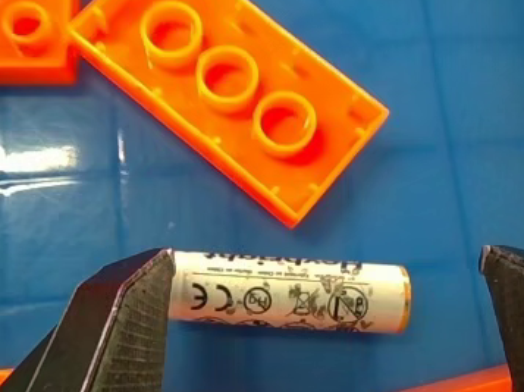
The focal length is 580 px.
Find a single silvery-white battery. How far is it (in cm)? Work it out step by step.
Pixel: (291, 295)
Opposite edges: (288, 327), (292, 259)
Size in pixels = √((292 − 288)² + (327 − 259)²) = 68 px
True size ≈ 1.3 cm
Distance = focal length × true size ÷ size in pixels = 580 × 1.3 ÷ 68 = 11.1 cm
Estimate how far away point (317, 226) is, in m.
0.125
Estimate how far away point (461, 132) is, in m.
0.134
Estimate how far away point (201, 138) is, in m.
0.119
